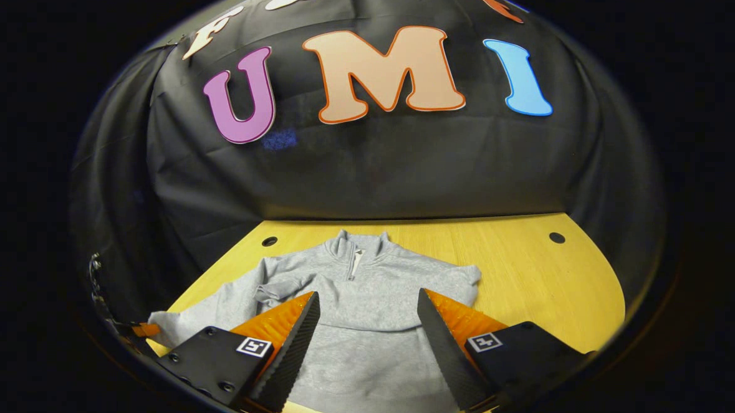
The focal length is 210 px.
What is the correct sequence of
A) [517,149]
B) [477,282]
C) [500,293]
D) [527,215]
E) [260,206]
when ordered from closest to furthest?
[500,293]
[477,282]
[517,149]
[527,215]
[260,206]

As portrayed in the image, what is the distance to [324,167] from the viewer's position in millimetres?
550

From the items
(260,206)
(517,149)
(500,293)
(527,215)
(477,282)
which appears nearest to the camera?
(500,293)

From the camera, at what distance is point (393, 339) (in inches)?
9.65

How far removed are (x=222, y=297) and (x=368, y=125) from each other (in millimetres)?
597

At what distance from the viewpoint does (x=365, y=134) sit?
0.487m

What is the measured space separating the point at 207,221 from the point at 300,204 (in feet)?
1.459

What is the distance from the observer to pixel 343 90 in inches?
16.66

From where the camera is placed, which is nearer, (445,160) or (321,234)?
(445,160)

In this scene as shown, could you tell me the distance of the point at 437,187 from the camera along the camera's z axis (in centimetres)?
52.4

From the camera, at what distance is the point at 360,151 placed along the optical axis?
1.685 feet

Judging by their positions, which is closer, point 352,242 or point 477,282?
point 477,282

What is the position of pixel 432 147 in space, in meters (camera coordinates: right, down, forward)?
(0.169, -0.174, 0.476)

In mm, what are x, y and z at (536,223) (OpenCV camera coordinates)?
(509, 52, 439)

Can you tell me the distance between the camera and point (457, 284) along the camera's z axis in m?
0.297

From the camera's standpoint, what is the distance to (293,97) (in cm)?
43.9

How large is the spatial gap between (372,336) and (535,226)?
542mm

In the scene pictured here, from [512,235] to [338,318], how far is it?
0.476m

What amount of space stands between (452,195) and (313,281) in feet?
1.439

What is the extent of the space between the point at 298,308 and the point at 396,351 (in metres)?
0.219

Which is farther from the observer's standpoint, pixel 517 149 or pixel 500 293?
pixel 517 149

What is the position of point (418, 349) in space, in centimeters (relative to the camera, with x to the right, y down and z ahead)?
(7.7, 24.2, 21.9)

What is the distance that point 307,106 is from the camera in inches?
17.81
